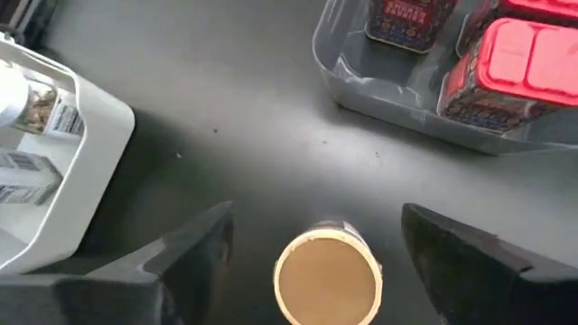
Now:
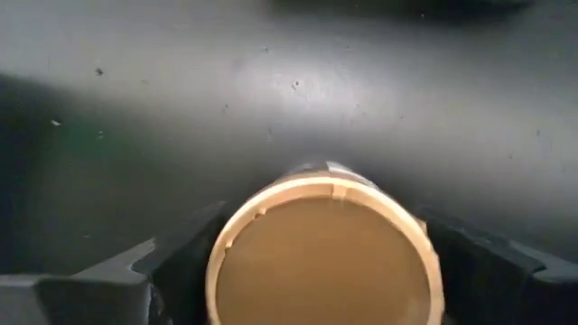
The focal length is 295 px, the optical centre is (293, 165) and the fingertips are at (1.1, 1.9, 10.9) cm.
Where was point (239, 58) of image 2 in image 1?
[307, 143]
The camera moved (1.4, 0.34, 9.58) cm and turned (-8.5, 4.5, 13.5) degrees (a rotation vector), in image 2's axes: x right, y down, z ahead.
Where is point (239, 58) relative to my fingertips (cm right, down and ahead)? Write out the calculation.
In image 1: (307, 143)
Lens distortion: small
With the camera's turn undone = (307, 143) rotated by (8.5, -4.5, -13.5) degrees = (273, 99)
Disparity in y = 99 - 58 = 41 px
Pixels from centre = 99 - 165 = -66 px
Depth = (focal length × move down - pixels from centre × move ahead) / disparity = (295 × 0.34 - (-66) × 9.58) / 41 = (100.3 - (-632.28)) / 41 = 732.58 / 41 = 17.9 cm
Right of the camera = (x - centre x) × depth / focal length = (239 - 293) × 17.9 / 295 = -3.3 cm
Down from the camera = (y - centre y) × depth / focal length = (58 - 165) × 17.9 / 295 = -6.5 cm
Offset = (right, down, depth) - fingertips = (-3.3, -6.5, 17.9) - (1.1, 1.9, 10.9) = (-4.4, -8.4, 7.0) cm
Is that point where the fingertips would close? no
